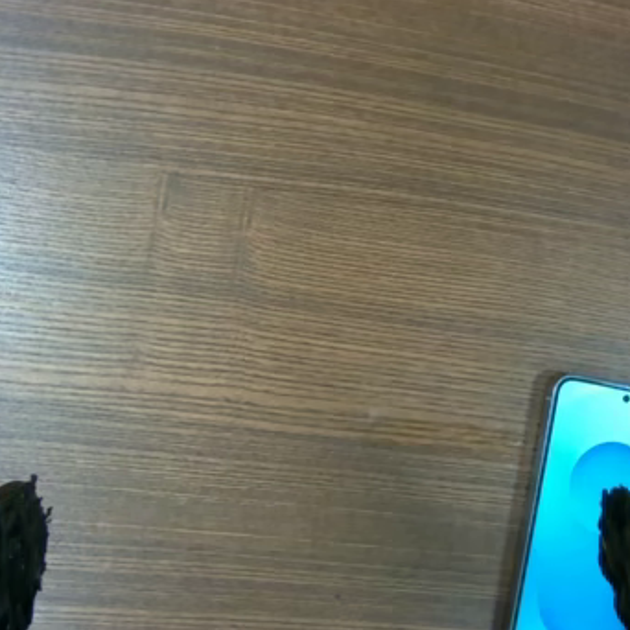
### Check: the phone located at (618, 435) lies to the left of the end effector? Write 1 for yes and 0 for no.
0

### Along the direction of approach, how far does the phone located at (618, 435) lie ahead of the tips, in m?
~0.151 meters

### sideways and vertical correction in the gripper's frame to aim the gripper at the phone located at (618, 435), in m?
0.132 meters right; 0.102 meters down

